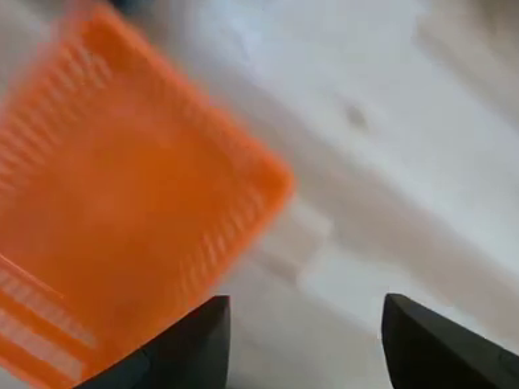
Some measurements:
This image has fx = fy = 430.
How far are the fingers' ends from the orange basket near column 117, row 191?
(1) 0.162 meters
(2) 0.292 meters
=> (1)
